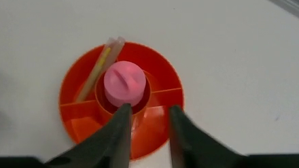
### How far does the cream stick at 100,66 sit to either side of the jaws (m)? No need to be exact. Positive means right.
-0.06

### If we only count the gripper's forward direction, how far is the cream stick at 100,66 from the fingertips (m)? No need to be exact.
0.15

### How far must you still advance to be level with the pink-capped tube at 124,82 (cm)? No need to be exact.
8

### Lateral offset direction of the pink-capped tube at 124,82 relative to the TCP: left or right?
left

